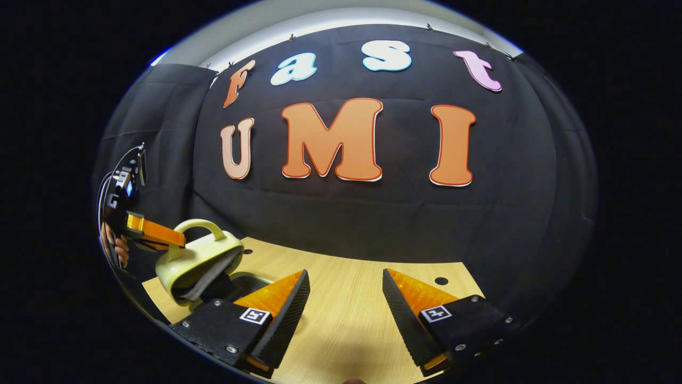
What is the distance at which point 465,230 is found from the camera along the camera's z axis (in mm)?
524

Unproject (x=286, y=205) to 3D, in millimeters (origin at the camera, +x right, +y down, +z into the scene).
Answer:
(-236, 38, 673)

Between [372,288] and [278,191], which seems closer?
[372,288]

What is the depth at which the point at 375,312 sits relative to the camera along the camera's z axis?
394 mm

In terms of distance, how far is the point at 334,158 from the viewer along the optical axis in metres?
0.564

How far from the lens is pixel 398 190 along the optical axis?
54.6 centimetres

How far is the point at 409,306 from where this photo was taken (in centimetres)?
8.3

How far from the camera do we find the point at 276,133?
604 millimetres

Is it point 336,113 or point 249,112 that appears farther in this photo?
point 249,112

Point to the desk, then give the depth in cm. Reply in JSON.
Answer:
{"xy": [346, 298], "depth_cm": 45.7}

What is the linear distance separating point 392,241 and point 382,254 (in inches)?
3.16

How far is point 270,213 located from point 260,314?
70.1 cm

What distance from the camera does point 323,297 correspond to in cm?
46.1

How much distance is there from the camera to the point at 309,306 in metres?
0.415

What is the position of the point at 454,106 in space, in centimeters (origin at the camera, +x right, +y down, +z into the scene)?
(37.9, -35.3, 42.1)

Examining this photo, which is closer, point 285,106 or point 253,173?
point 285,106

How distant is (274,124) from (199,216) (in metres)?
0.843

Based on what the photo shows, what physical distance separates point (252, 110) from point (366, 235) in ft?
2.644
